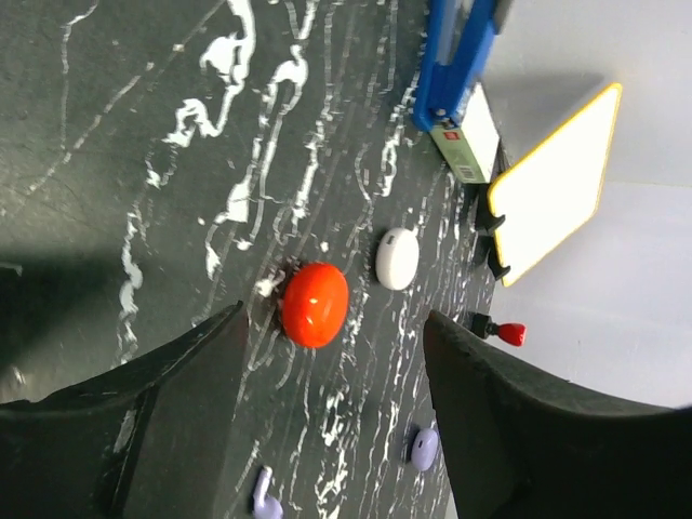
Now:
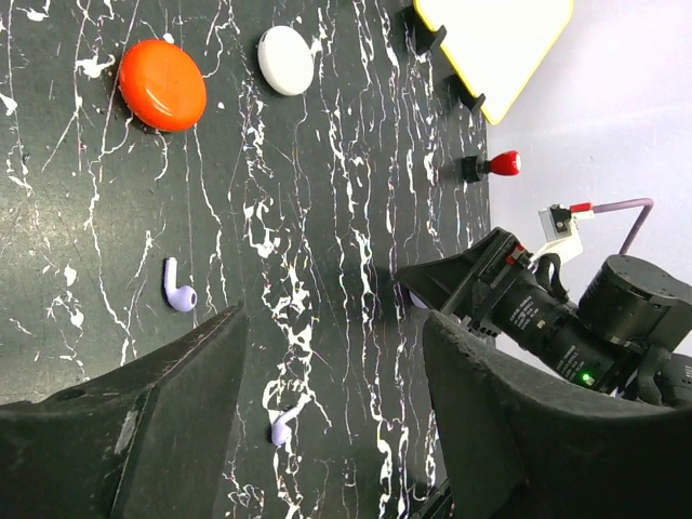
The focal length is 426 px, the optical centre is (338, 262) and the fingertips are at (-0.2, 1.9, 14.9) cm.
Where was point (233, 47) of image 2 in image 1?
[363, 245]
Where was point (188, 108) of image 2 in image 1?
[328, 321]
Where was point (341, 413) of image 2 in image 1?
out of view
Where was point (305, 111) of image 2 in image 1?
[391, 296]
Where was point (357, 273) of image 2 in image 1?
[383, 443]
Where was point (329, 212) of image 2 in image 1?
[381, 388]
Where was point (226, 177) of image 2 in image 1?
[324, 373]
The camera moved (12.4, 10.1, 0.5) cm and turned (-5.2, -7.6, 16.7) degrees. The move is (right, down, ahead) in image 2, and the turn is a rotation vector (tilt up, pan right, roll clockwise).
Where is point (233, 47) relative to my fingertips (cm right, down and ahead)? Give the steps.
Same point in image 1: (363, 245)
Lens distortion: small
With the camera's turn undone = (363, 245) rotated by (5.2, 7.6, -16.7) degrees = (408, 191)
Parallax in x = 408 - 233 = 175 px
Pixels from centre = 408 - 338 = 70 px
Depth = (focal length × move right - pixels from centre × move ahead) / parallax = (426 × 12.4 - 70 × 0.5) / 175 = (5282.4 - 35) / 175 = 5247.4 / 175 = 30.0 cm
Right of the camera ≈ -7.5 cm
Down from the camera ≈ -15.4 cm
Offset = (right, down, depth) - fingertips = (-7.5, -15.4, 30.0) - (-0.2, 1.9, 14.9) = (-7.3, -17.3, 15.1) cm
Between the fingers? no
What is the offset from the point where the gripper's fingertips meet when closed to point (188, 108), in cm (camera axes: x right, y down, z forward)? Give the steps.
Same point in image 1: (328, 321)
Lens distortion: small
With the camera's turn undone = (328, 321) rotated by (5.2, 7.6, -16.7) degrees = (396, 275)
Parallax in x = 396 - 188 = 208 px
Pixels from centre = 396 - 338 = 58 px
Depth = (focal length × move right - pixels from centre × move ahead) / parallax = (426 × 12.4 - 58 × 0.5) / 208 = (5282.4 - 29) / 208 = 5253.4 / 208 = 25.3 cm
Right of the camera = (x - centre x) × depth / focal length = (188 - 338) × 25.3 / 426 = -8.9 cm
Down from the camera = (y - centre y) × depth / focal length = (108 - 262) × 25.3 / 426 = -9.1 cm
Offset = (right, down, depth) - fingertips = (-8.9, -9.1, 25.3) - (-0.2, 1.9, 14.9) = (-8.7, -11.0, 10.4) cm
Between the fingers? no
